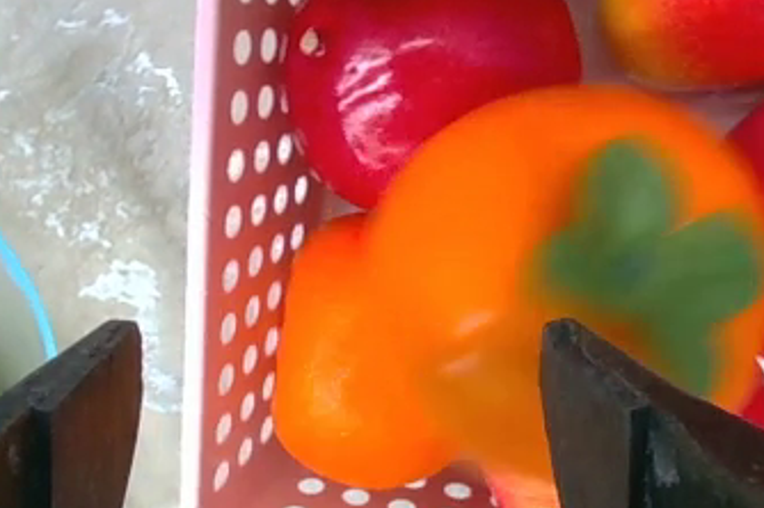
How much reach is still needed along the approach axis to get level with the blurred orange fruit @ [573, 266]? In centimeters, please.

~1.8 centimeters

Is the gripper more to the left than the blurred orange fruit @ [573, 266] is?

yes

